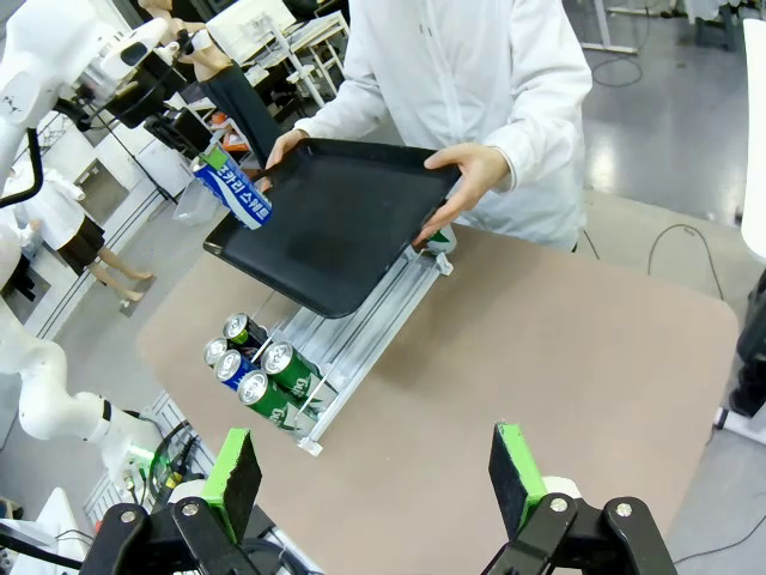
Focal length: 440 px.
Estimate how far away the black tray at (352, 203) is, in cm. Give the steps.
Actual size ≈ 27.8 cm
Edge pixels: (271, 287), (386, 145)
Size in the image = sqrt((386 - 271)^2 + (287 - 145)^2) = 183 px
Depth = focal length * actual size / size in the image = 440 * 27.8 / 183 = 66.8 cm
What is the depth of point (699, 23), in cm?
222.7
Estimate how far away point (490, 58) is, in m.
0.588
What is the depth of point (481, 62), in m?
0.599
